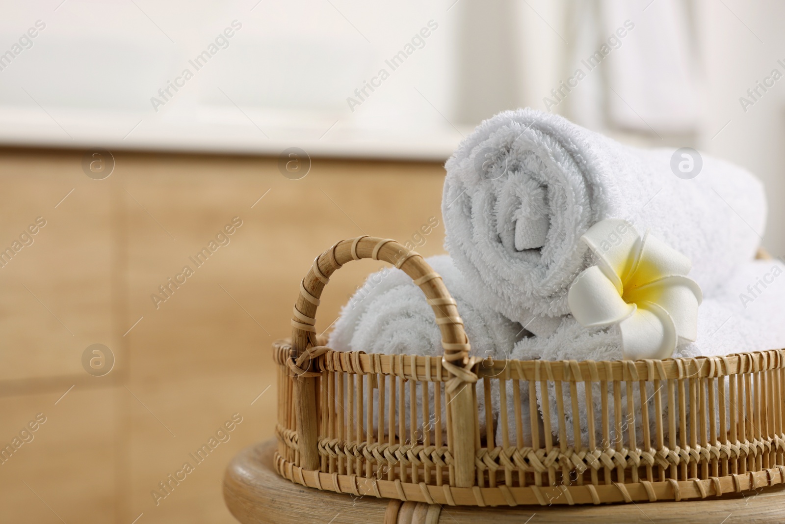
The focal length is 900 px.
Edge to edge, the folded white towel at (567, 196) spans 123 millimeters.
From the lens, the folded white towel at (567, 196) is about 532 millimeters away.
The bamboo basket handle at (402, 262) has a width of 94 millimeters.
